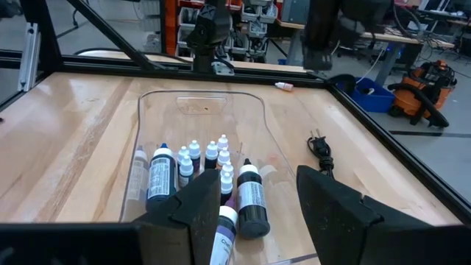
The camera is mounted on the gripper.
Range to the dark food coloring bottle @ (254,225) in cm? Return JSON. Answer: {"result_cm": 24.9}
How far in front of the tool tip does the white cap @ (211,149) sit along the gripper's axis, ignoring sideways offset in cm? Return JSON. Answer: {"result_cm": 20.4}
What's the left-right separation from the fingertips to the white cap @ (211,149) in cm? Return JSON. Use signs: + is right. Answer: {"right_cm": -4.5}
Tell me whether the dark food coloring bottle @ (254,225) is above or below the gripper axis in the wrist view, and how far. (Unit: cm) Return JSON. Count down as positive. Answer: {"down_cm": 12.0}
